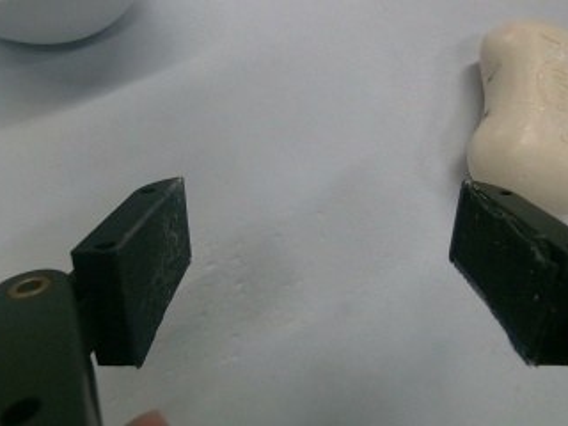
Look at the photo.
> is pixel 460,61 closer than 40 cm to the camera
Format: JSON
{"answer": true}
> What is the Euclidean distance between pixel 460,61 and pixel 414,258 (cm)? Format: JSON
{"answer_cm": 11.2}
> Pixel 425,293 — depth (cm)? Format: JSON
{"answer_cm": 14.4}
